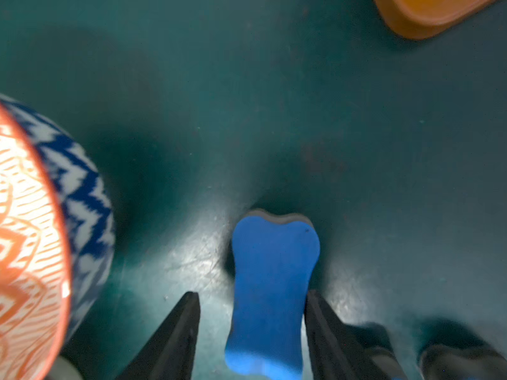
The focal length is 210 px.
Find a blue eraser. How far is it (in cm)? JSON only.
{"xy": [274, 243], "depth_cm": 9.3}
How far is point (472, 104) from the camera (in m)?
0.10
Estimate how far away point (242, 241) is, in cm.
9.5
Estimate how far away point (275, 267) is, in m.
0.09
